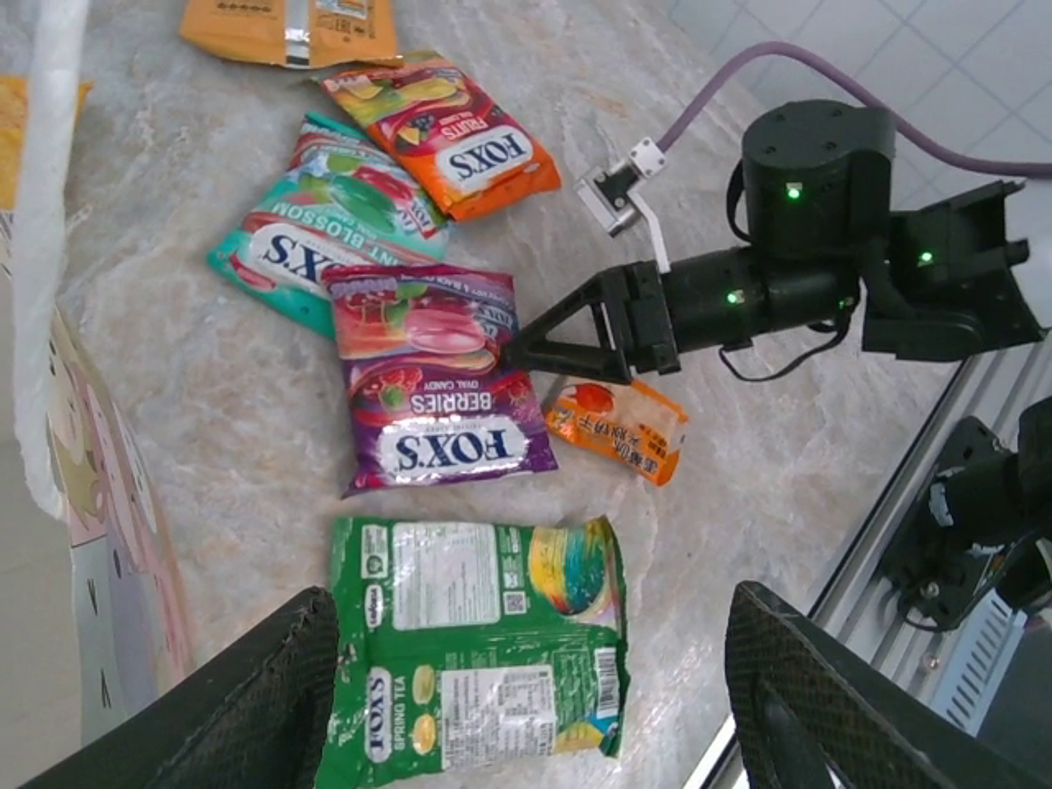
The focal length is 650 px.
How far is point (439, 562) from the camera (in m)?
0.36
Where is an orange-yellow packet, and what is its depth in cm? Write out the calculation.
Pixel: (633, 426)
Edge pixels: (561, 390), (679, 448)
Span in pixels = sqrt((679 - 561)^2 + (448 - 390)^2) = 131 px
Real span ≈ 8.9 cm
Distance = focal length * real span / span in pixels = 650 * 8.9 / 131 = 44.2 cm
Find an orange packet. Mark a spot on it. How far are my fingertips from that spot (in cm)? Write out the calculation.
Where the fingertips would meet: at (533, 619), depth ≈ 9.6 cm
Orange packet: at (298, 33), depth ≈ 47.8 cm
Forward = object depth - fingertip depth = 47.8 - 9.6 = 38.2 cm
Right of the fingertips ≈ -17.1 cm
Down from the fingertips ≈ -30.6 cm
Straight-line distance = sqrt(forward^2 + right^2 + down^2) = sqrt(38.2^2 + (-17.1)^2 + (-30.6)^2) = 51.8 cm
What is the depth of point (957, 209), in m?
0.32
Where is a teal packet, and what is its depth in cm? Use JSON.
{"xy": [346, 206], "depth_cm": 42.1}
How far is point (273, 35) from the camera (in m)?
0.47
